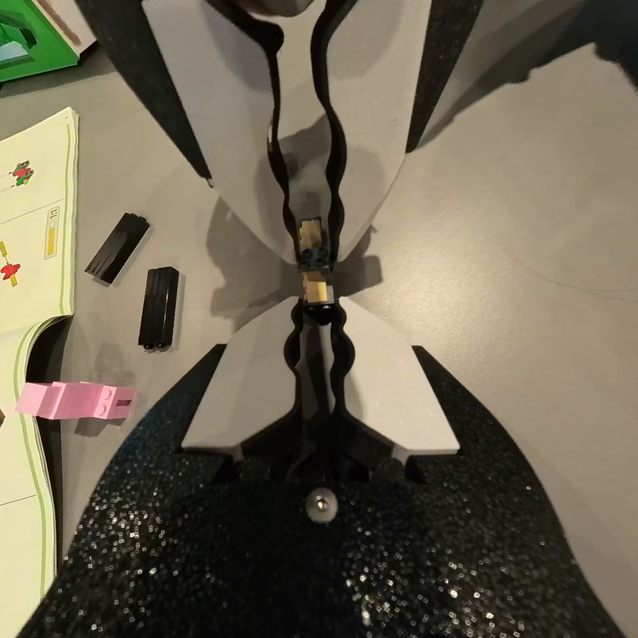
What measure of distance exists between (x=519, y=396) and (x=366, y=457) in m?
0.093

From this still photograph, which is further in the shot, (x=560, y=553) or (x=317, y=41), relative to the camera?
(x=317, y=41)

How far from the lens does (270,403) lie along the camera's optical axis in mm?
74

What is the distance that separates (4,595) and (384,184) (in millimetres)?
259

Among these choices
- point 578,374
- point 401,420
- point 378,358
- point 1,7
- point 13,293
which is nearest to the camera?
point 401,420

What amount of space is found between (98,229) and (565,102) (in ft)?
1.048

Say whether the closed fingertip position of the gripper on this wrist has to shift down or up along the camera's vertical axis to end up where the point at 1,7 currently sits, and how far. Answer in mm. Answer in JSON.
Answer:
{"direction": "up", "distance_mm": 248}

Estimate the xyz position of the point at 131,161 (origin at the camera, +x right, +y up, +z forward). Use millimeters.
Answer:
(-148, 125, 212)

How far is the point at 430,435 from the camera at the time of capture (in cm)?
6.6

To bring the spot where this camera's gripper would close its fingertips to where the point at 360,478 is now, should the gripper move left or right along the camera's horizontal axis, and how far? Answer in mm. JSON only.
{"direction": "right", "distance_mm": 19}

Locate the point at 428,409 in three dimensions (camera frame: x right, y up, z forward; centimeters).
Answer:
(3.0, -2.5, 7.2)

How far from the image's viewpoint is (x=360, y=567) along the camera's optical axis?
0.139 ft

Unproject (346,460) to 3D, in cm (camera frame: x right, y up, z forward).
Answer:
(1.3, -6.7, 12.6)

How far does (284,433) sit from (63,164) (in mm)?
297

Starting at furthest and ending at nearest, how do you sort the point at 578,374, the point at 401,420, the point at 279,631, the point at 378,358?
the point at 578,374 > the point at 378,358 > the point at 401,420 > the point at 279,631

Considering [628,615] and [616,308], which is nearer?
[628,615]

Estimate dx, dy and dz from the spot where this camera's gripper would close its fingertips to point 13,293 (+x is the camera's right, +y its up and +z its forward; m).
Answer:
(-0.216, 0.009, 0.045)

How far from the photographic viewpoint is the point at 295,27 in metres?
0.224

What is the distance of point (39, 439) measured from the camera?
0.140 m

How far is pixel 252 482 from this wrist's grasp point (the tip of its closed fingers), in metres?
0.099

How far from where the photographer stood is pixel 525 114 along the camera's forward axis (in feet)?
0.534

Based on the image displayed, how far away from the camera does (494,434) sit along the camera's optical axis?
6.6 centimetres

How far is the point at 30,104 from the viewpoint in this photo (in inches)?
10.25

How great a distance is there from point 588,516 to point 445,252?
0.128 metres

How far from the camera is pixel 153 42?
0.215 ft

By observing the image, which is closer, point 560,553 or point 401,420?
point 560,553

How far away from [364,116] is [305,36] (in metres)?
0.220
